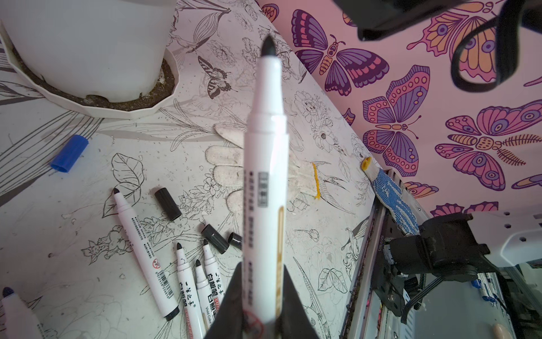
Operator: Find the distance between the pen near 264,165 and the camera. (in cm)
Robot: 4.9 centimeters
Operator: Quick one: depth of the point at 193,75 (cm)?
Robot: 32.1 centimeters
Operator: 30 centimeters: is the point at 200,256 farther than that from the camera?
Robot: no
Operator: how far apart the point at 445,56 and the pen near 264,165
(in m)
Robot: 0.641 meters
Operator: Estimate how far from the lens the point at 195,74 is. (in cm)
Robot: 32.5 centimeters
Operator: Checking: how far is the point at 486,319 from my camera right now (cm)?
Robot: 51.8 centimeters
